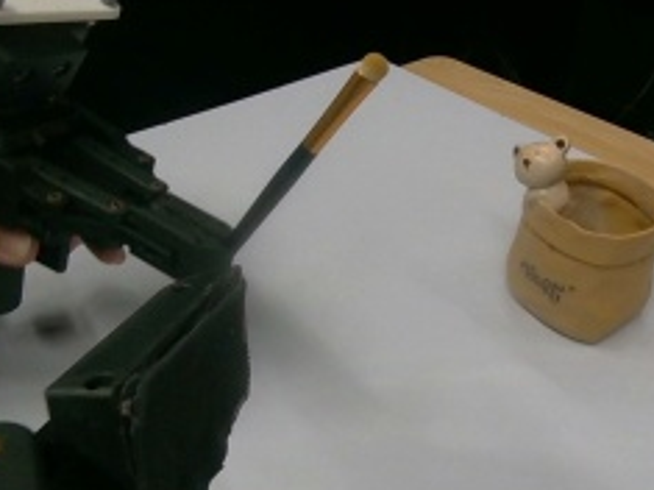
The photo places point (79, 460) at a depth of 6.7 cm.
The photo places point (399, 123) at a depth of 56.1 cm.
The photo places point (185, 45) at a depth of 106.7 cm.
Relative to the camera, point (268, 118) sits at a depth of 59.4 cm.
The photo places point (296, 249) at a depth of 42.7 cm.
